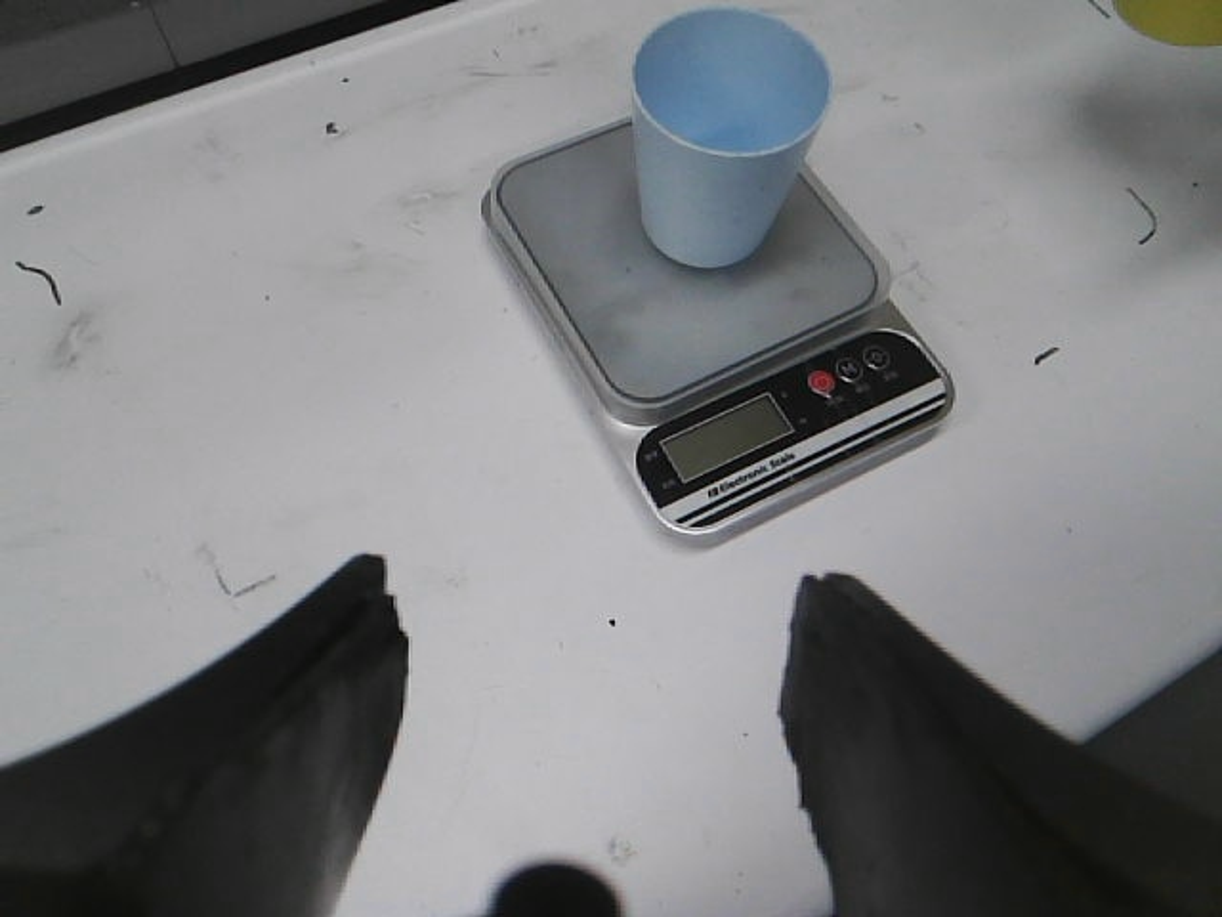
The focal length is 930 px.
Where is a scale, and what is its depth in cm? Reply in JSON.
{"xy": [749, 383], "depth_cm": 40.2}
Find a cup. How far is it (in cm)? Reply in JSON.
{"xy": [732, 86], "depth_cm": 38.6}
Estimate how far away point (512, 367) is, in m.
0.43
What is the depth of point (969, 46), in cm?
54.0
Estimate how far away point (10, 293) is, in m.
0.44
